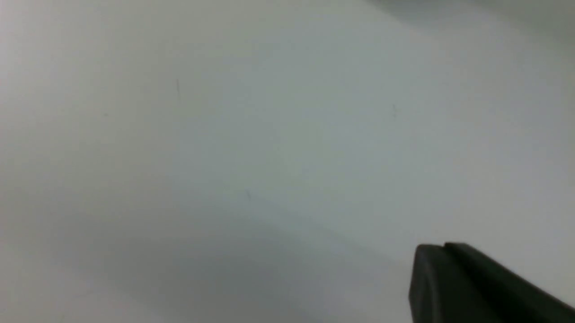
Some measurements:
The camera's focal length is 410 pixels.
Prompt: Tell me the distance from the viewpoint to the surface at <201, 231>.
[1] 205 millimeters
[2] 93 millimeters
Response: 1

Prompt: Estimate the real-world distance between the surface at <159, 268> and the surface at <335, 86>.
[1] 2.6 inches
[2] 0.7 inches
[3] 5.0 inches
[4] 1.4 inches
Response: 3

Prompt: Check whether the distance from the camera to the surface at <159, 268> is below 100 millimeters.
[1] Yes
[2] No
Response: 2

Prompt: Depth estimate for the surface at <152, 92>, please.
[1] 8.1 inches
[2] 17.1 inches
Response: 1

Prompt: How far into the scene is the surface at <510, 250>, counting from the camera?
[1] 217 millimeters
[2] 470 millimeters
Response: 1

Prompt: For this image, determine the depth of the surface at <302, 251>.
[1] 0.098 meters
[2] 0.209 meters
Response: 2

